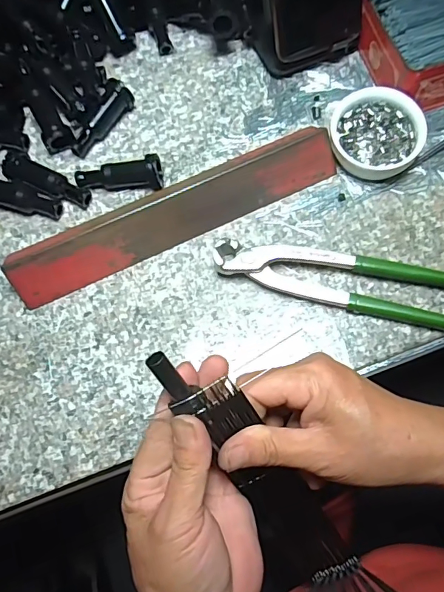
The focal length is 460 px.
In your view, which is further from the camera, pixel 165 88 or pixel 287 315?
pixel 165 88

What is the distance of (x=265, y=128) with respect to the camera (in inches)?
15.93

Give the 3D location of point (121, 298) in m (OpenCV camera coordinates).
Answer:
(-0.074, 0.004, 0.358)

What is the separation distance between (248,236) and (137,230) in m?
0.084

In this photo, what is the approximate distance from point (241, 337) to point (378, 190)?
164 mm

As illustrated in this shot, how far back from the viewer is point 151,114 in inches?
16.55

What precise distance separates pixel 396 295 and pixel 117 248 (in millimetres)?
211

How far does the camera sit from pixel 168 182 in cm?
39.4

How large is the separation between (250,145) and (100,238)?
0.485ft

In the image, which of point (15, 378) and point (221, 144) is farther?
point (221, 144)

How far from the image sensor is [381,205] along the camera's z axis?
371mm

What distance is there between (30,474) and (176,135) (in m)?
0.286

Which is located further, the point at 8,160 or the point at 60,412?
the point at 8,160

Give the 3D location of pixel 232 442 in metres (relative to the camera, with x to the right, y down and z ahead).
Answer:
(0.005, 0.076, 0.232)

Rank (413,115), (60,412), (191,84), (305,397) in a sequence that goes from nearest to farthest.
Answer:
(305,397)
(60,412)
(413,115)
(191,84)

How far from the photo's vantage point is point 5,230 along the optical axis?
0.389m

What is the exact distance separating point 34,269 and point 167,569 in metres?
0.231

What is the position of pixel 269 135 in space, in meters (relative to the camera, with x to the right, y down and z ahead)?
(0.041, -0.132, 0.403)

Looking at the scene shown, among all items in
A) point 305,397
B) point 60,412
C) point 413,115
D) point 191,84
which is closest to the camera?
point 305,397

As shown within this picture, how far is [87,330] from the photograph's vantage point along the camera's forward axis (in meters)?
0.351

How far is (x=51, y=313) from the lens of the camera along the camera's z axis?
0.359 m

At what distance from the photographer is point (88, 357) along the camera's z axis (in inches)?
13.53

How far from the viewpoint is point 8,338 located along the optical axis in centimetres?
35.5
